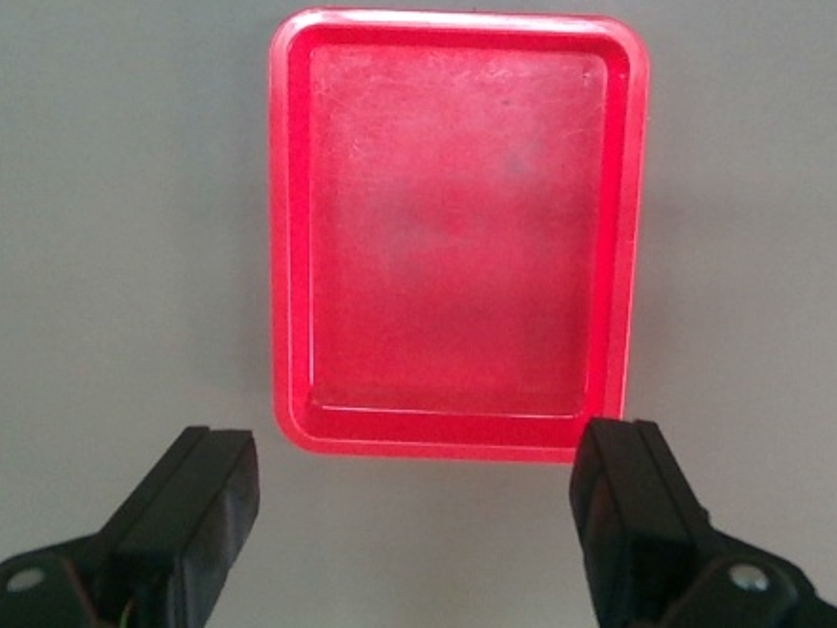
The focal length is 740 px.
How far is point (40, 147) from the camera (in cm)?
55.9
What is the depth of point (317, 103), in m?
0.546
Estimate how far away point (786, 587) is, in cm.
12.1
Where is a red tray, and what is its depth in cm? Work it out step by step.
Pixel: (456, 150)
Edge pixels: (447, 456), (460, 14)
Span in the image = √((460 − 447)² + (456 − 14)²) = 442 px
Real span ≈ 33.1 cm
Depth = focal length × real span ÷ span in the image = 740 × 33.1 ÷ 442 = 55.4 cm
